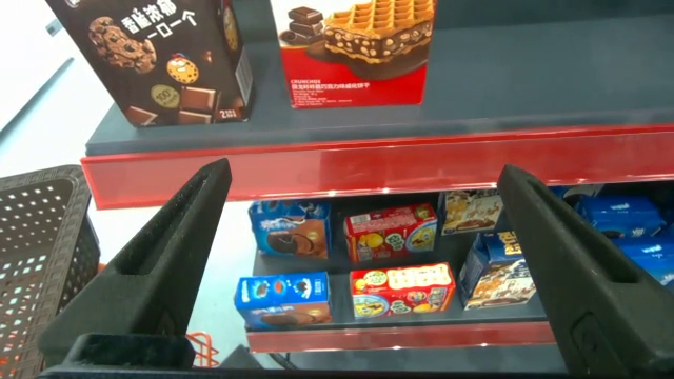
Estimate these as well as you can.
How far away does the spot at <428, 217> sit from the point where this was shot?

48.2 cm

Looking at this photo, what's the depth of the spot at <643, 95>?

21.6 cm

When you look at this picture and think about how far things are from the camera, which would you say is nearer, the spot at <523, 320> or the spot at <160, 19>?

the spot at <160, 19>

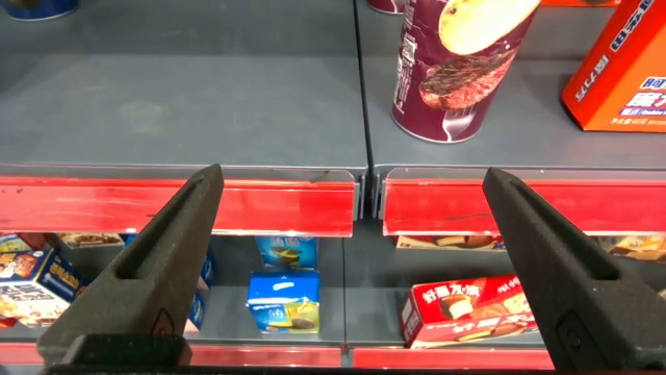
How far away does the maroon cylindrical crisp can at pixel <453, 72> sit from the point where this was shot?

19.2 cm

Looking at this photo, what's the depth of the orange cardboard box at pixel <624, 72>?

20.2 cm

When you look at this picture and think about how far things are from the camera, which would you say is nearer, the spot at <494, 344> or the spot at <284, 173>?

the spot at <284, 173>

